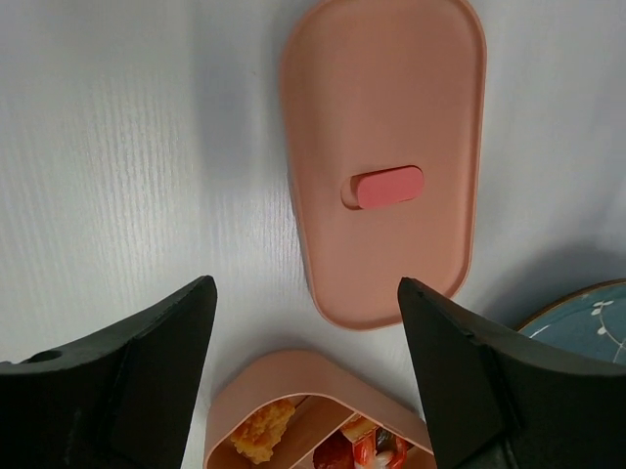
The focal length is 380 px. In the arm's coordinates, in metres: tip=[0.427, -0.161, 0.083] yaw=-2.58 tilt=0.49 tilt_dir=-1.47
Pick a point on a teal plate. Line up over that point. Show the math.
Teal plate: pixel (585, 322)
Spot straight below the gripper: (282, 221)
Gap right in the image ≈ 0.230 m
Gap up in the image ≈ -0.097 m
Image right, in the arm's axes = (cos(yaw), sin(yaw)) = (cos(-2.58), sin(-2.58)) = (-0.846, -0.533)
Image up, in the arm's axes = (-sin(yaw), cos(yaw)) = (0.533, -0.846)
Move = gap right × image right + gap up × image up = 0.230 × (-0.846, -0.533) + (-0.097) × (0.533, -0.846) = (-0.246, -0.041) m
Target = tip + move = (0.427, -0.161) + (-0.246, -0.041) = (0.181, -0.202) m
Distance to move = √((-0.246)² + (-0.041)²) = 0.249 m
Lined up to begin with (within 0.02 m)? 0.249 ≥ 0.02, so no
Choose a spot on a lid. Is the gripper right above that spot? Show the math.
Lid: pixel (383, 77)
Spot straight below the gripper: (282, 221)
Gap right in the image ≈ 0.050 m
Gap up in the image ≈ 0.074 m
Image right, in the arm's axes = (cos(yaw), sin(yaw)) = (cos(-2.58), sin(-2.58)) = (-0.846, -0.533)
Image up, in the arm's axes = (-sin(yaw), cos(yaw)) = (0.533, -0.846)
Move = gap right × image right + gap up × image up = 0.050 × (-0.846, -0.533) + 0.074 × (0.533, -0.846) = (-0.003, -0.089) m
Target = tip + move = (0.427, -0.161) + (-0.003, -0.089) = (0.424, -0.250) m
Distance to move = √((-0.003)² + (-0.089)²) = 0.089 m
Lined up (within 0.02 m)? 0.089 ≥ 0.02, so no
